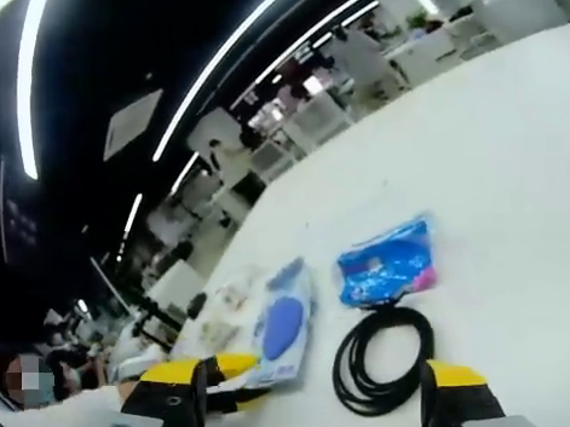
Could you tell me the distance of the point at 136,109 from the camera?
2.650 meters

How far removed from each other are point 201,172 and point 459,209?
16.845ft

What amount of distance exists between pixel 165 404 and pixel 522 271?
0.264m

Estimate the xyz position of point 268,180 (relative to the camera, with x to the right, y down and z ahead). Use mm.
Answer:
(-220, -424, 3297)

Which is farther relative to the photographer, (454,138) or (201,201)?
(201,201)

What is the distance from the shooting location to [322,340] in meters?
0.283

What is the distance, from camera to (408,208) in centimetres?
34.2

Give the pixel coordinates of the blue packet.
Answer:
(389,260)

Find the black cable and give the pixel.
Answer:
(381, 357)

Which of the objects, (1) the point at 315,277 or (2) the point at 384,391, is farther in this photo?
(1) the point at 315,277

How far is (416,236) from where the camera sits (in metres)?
0.256

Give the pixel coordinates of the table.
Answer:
(562, 207)

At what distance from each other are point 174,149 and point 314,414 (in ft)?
17.875

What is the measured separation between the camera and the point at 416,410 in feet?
0.452

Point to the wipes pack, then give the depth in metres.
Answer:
(282, 332), 0.336 metres

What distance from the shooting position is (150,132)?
4174 millimetres

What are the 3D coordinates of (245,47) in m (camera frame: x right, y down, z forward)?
(-0.886, -3.415, 4.418)

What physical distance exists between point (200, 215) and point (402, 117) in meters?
4.935

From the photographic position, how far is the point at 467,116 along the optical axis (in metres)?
0.385

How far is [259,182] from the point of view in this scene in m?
3.638

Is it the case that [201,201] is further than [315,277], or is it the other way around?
[201,201]
